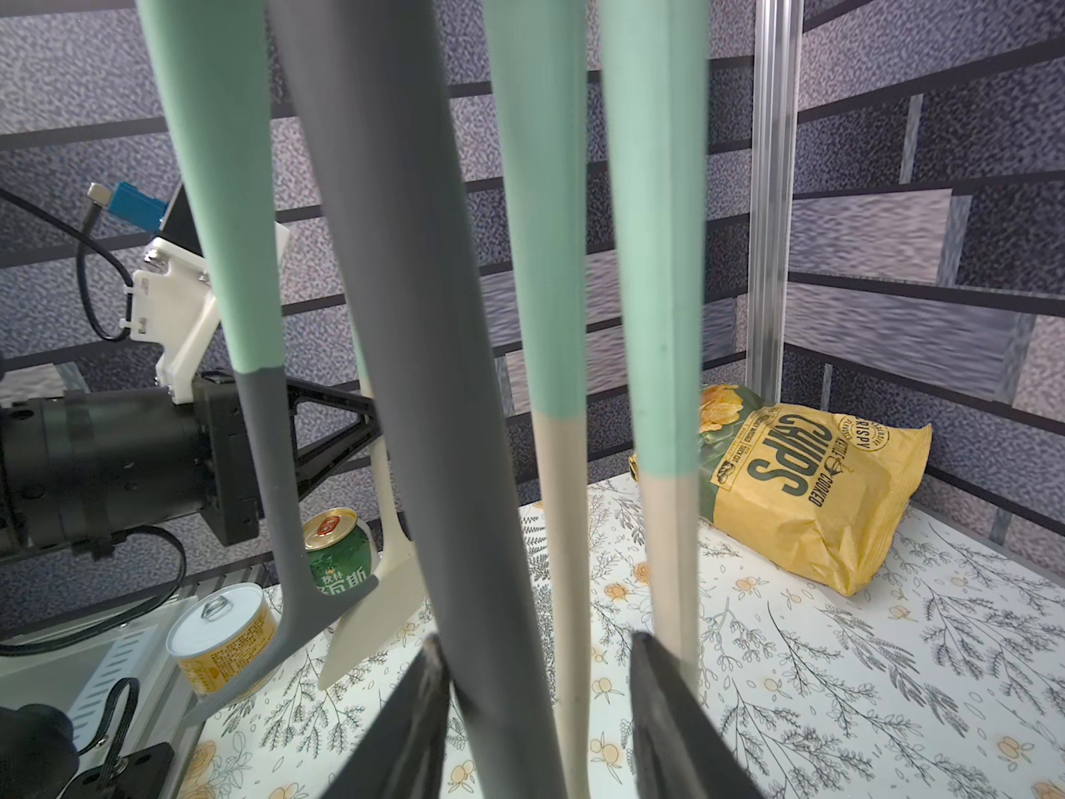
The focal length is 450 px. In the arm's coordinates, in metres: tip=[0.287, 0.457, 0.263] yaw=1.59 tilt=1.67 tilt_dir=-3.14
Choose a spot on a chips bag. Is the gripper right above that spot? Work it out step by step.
Chips bag: pixel (808, 478)
Spot straight below the gripper: (544, 712)
Offset right in the image ~ 0.241 m
Offset up in the image ~ 0.305 m
Image right, in the arm's axes = (cos(yaw), sin(yaw)) = (cos(1.59), sin(1.59)) = (-0.019, 1.000)
Image up, in the arm's axes = (-sin(yaw), cos(yaw)) = (-1.000, -0.019)
Move = offset right * image right + offset up * image up = 0.241 * (-0.019, 1.000) + 0.305 * (-1.000, -0.019) = (-0.310, 0.235) m
Goal = tip + move = (0.287, 0.457) + (-0.310, 0.235) = (-0.023, 0.692) m
Distance to move = sqrt((-0.310)**2 + 0.235**2) = 0.389 m
Lined up (within 0.02 m)? 0.389 >= 0.02, so no
